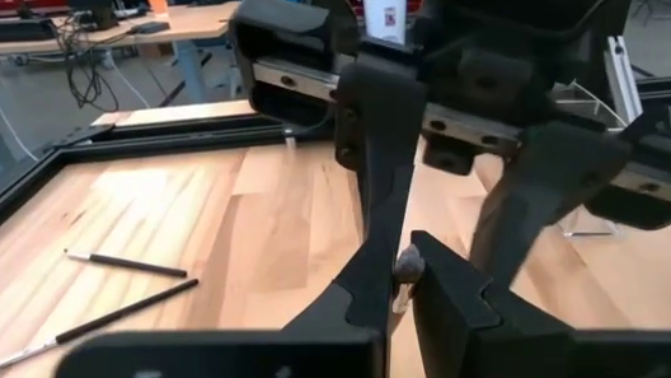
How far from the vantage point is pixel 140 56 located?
11.627ft

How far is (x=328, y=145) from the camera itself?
54.2 cm

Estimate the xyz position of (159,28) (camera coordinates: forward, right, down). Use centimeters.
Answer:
(165.2, -69.1, -63.2)

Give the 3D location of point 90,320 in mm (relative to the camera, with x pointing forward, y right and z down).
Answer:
(335, -190, 102)

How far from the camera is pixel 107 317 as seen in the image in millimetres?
330

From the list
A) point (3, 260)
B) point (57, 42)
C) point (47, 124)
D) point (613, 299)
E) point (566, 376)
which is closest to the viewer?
point (566, 376)

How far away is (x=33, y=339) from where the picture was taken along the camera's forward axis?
32.5 cm

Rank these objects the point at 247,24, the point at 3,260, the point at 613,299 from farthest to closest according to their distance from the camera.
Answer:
1. the point at 3,260
2. the point at 613,299
3. the point at 247,24

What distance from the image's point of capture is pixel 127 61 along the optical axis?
3.435 meters

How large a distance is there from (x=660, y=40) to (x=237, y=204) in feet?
13.303

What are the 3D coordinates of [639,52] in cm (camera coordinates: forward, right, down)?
(292.6, 231.9, -103.5)

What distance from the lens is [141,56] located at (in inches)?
139.63

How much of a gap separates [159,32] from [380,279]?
5.822ft

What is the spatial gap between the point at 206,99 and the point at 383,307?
2174 mm

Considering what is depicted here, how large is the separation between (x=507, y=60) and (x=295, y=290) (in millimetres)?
255

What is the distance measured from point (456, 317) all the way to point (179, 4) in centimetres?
237.0

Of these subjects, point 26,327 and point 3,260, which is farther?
point 3,260

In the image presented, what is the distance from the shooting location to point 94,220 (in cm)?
45.1

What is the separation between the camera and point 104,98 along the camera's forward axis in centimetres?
183.1

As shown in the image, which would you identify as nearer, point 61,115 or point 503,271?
point 503,271

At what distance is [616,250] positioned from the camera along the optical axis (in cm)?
33.2

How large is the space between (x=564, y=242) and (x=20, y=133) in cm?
306.4

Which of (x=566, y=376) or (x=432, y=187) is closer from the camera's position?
(x=566, y=376)
